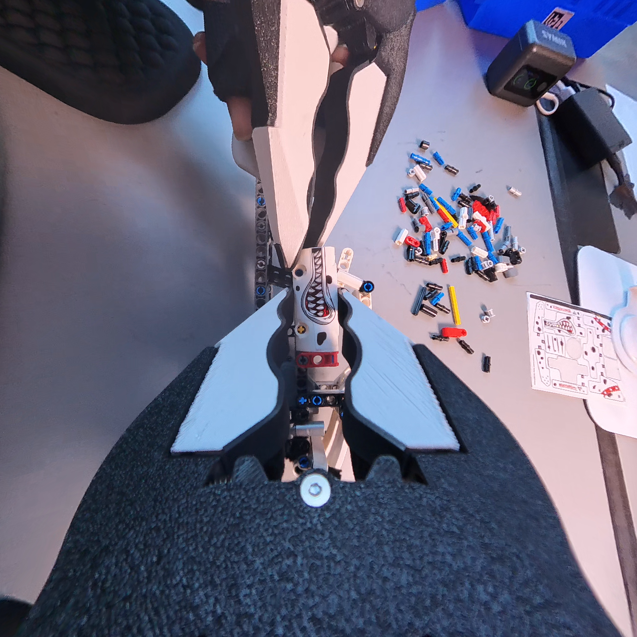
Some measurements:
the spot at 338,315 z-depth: 13.6 cm
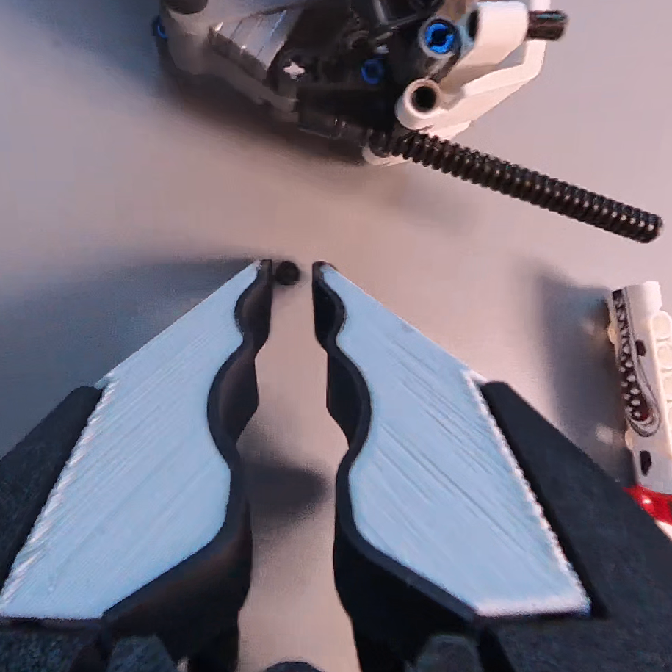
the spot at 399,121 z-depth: 13.1 cm
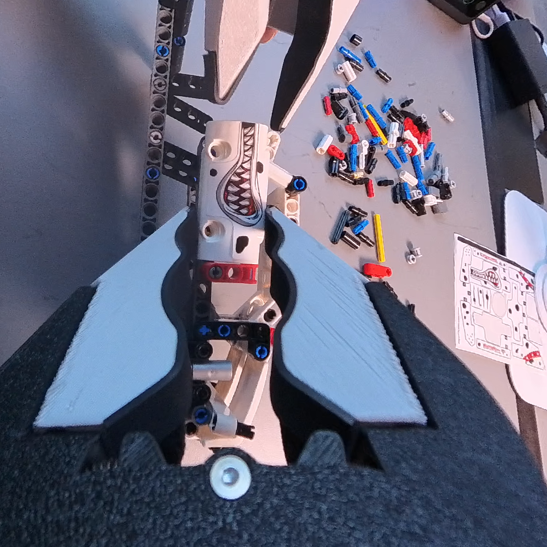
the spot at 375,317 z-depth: 8.9 cm
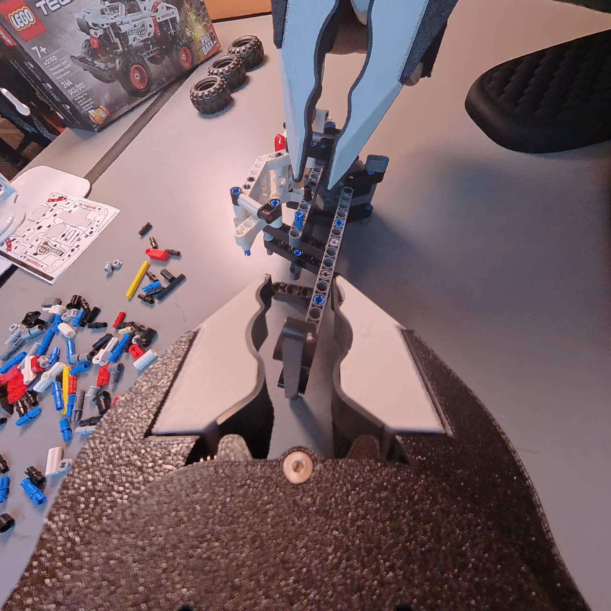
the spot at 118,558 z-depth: 4.1 cm
